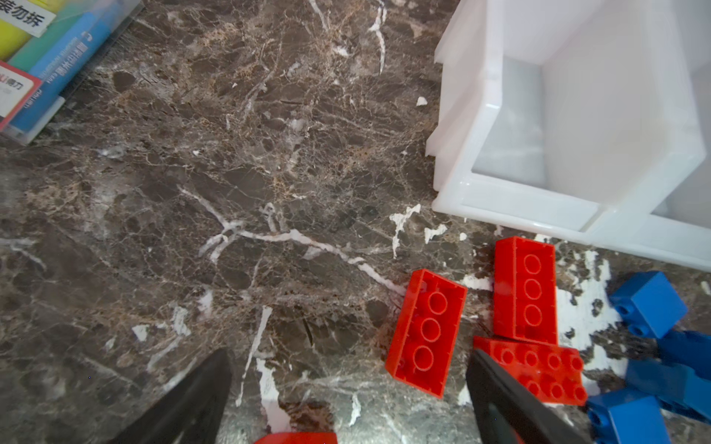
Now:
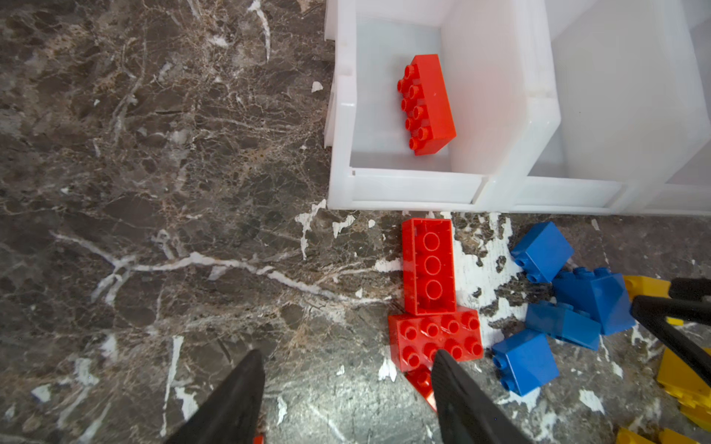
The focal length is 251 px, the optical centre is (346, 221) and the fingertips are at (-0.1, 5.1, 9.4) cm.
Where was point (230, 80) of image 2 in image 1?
[346, 84]
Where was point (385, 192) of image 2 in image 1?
[495, 203]
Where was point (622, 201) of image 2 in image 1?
out of view
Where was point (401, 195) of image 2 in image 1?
[511, 209]
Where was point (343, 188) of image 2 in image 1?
[456, 190]
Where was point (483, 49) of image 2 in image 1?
[607, 82]
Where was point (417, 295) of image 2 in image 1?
[515, 317]
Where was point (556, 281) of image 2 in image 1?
[664, 341]
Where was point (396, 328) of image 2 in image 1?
[489, 348]
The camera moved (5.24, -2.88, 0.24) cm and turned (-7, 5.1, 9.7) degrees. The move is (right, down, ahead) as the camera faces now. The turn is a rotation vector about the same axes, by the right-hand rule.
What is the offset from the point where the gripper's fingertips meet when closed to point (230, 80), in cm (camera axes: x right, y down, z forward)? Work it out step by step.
Same point in image 1: (346, 84)
Lens distortion: small
Corrected for the turn = (346, 84) rotated by (7, -5.1, -9.7) degrees = (295, 44)
Parallax in x = 295 - 230 = 65 px
Pixels from centre = 295 - 346 = -51 px
Depth = (focal length × move right - pixels from centre × move ahead) / parallax = (251 × 5.24 - (-51) × 0.24) / 65 = (1315.24 - (-12.24)) / 65 = 1327.48 / 65 = 20.4 cm
Right of the camera ≈ -9.5 cm
Down from the camera ≈ -10.7 cm
From the fingertips = (right, down, depth) - fingertips = (-9.5, -10.7, 20.4) - (-0.1, 5.1, 9.4) = (-9.4, -15.8, 11.0) cm
Between the fingers? no
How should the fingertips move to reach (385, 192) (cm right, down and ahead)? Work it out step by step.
Same point in image 1: (495, 203)
Lens distortion: small
Corrected for the turn = (495, 203) rotated by (7, -5.1, -9.7) degrees = (462, 151)
Parallax in x = 462 - 385 = 77 px
Pixels from centre = 462 - 346 = 116 px
Depth = (focal length × move right - pixels from centre × move ahead) / parallax = (251 × 5.24 - 116 × 0.24) / 77 = (1315.24 - 27.84) / 77 = 1287.4 / 77 = 16.7 cm
Right of the camera = (x - centre x) × depth / focal length = (385 - 346) × 16.7 / 251 = 2.6 cm
Down from the camera = (y - centre y) × depth / focal length = (192 - 221) × 16.7 / 251 = -1.9 cm
From the fingertips = (right, down, depth) - fingertips = (2.6, -1.9, 16.7) - (-0.1, 5.1, 9.4) = (2.7, -7.0, 7.3) cm
Between the fingers? no
